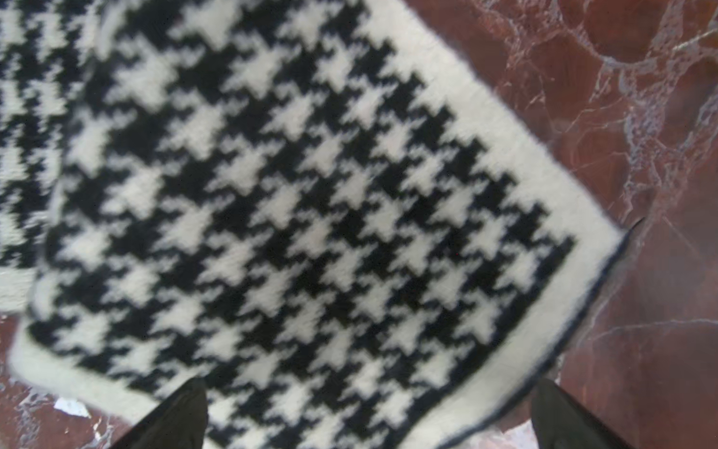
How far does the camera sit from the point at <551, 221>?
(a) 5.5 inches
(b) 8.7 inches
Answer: a
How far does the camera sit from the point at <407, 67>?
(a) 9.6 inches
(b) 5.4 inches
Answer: b
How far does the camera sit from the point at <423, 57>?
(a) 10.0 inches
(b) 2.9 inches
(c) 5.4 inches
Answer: c
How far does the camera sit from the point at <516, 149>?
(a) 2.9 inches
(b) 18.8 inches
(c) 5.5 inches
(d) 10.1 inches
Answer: c
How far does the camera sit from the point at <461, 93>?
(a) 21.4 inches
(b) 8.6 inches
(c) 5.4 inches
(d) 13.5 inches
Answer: c
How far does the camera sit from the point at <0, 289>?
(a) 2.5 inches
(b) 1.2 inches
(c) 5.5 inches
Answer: c
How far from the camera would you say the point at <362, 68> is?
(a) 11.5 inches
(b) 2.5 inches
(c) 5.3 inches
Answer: c
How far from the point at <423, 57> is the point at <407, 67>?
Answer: 0.3 inches
